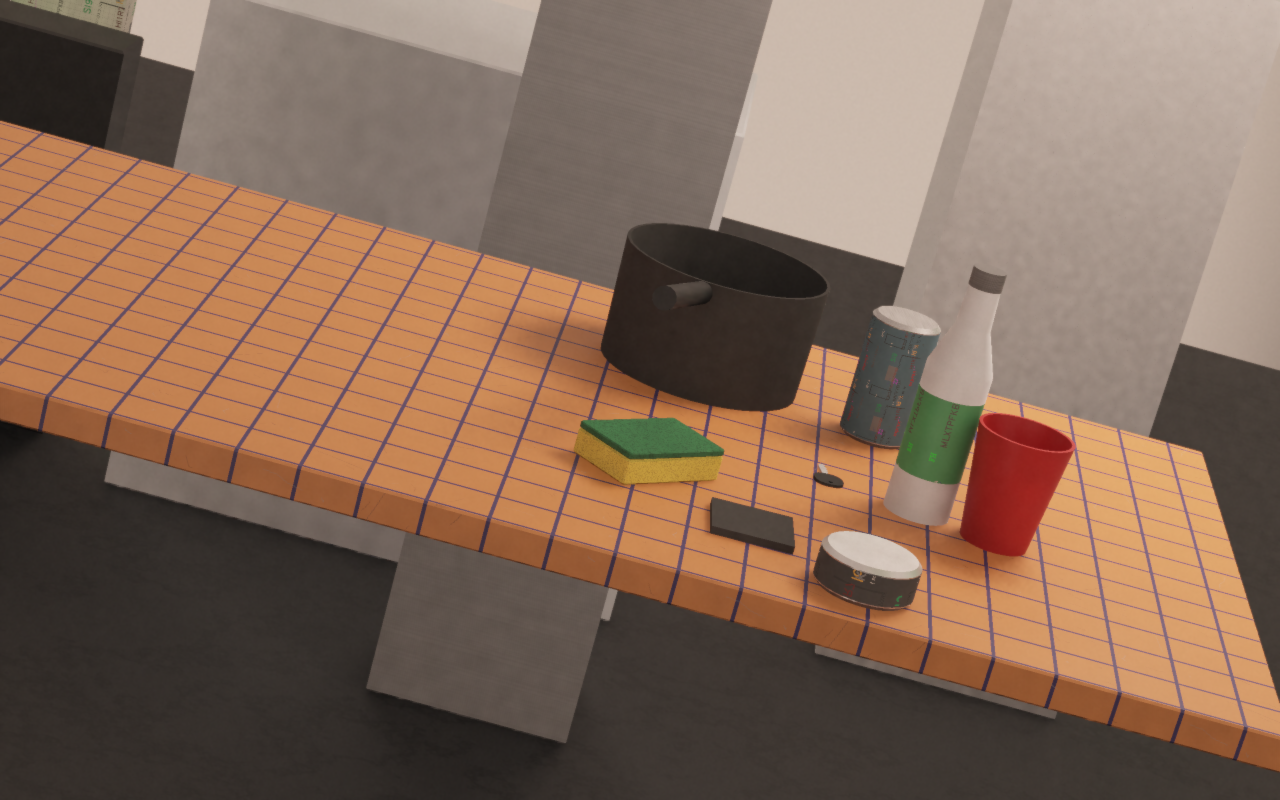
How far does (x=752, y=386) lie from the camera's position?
2857mm

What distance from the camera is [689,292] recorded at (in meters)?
2.71

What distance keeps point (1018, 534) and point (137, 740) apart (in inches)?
63.69

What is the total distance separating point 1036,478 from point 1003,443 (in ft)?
0.14

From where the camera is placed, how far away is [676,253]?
2995mm

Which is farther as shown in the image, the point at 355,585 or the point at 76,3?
the point at 76,3

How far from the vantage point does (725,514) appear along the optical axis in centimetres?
256.0

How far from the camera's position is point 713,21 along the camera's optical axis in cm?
392.3

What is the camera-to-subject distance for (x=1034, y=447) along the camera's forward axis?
270.4 cm

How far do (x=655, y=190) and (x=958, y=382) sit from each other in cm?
139.3

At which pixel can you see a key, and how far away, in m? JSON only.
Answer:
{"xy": [827, 478], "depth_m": 2.732}

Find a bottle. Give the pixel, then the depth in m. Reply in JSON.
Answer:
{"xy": [947, 408], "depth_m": 2.657}

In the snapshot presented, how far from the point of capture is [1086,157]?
14.849 ft

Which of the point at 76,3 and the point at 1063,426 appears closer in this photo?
the point at 1063,426

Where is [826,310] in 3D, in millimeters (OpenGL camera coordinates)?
(410, 197, -6717)

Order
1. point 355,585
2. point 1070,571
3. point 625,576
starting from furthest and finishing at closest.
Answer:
point 355,585
point 1070,571
point 625,576

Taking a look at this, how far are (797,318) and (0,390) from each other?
784 millimetres

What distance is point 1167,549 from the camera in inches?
110.38

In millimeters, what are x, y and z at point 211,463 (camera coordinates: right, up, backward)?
(-341, -51, -2432)
